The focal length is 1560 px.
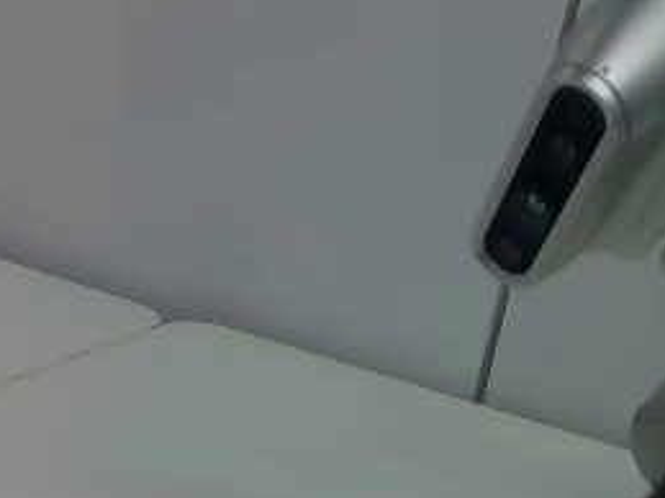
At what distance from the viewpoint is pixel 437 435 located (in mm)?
796

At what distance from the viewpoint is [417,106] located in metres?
0.858

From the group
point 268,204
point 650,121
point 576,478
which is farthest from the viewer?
point 268,204

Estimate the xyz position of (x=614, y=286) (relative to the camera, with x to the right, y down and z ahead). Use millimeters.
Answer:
(151, 20, 835)

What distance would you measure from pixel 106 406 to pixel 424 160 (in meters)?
0.234

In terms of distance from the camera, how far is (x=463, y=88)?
2.781 feet

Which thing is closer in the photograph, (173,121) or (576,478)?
(576,478)

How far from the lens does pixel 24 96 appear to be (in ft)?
3.081

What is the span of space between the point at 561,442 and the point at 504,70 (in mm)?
200

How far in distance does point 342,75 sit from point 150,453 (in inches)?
10.70

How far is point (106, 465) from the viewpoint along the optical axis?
2.185 feet

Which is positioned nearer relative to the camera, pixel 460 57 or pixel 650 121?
pixel 650 121

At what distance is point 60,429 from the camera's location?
0.696m

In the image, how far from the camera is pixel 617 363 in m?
0.841

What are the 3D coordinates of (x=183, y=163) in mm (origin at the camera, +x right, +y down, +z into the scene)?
(-86, -49, 910)

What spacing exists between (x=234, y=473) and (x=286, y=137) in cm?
25.8

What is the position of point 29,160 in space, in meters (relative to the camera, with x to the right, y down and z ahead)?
(-0.180, -0.052, 0.945)

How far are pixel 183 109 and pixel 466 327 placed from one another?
204 mm

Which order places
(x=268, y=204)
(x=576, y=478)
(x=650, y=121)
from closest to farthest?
1. (x=650, y=121)
2. (x=576, y=478)
3. (x=268, y=204)

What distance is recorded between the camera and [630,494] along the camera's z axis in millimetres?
767

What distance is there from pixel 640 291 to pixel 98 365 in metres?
0.287

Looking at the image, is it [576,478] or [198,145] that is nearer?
[576,478]

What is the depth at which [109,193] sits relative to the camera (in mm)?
930
